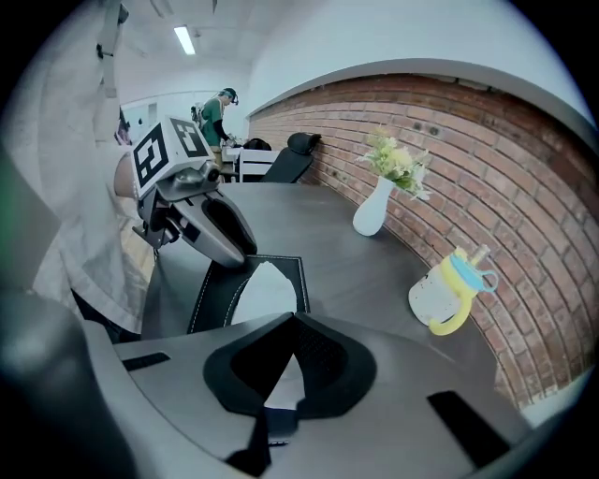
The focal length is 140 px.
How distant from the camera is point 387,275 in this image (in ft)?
1.153

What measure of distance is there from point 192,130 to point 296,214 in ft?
1.316

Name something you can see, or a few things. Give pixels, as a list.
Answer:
- ceiling strip light (184, 40)

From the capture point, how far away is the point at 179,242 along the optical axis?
11.63 inches

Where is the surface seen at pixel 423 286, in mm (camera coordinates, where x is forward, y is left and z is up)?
(259, -290, -103)

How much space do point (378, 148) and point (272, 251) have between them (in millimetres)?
416

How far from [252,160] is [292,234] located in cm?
106.6

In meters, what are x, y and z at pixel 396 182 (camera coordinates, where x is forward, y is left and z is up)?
(0.349, -0.285, 0.176)

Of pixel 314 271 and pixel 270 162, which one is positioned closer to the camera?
pixel 314 271

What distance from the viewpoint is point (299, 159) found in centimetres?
86.5

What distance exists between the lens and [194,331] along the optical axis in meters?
0.117

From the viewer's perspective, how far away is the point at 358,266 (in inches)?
14.09

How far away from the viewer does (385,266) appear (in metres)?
0.379

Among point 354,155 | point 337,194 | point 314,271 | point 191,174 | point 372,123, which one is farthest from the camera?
point 337,194

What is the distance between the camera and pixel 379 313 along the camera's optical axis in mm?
258

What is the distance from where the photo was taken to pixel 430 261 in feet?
1.397

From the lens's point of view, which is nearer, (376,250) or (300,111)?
(376,250)

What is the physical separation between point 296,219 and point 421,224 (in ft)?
1.589
